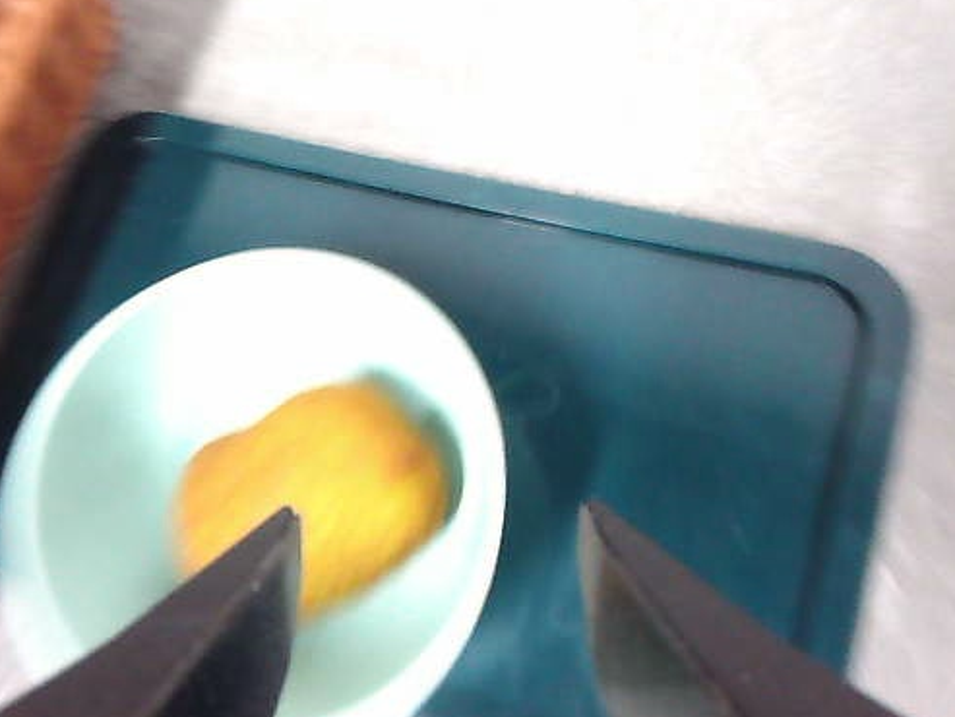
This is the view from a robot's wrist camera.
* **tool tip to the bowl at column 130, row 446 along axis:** 108 millimeters
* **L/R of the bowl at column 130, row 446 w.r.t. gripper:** left
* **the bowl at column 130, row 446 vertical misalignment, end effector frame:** down: 46 millimeters
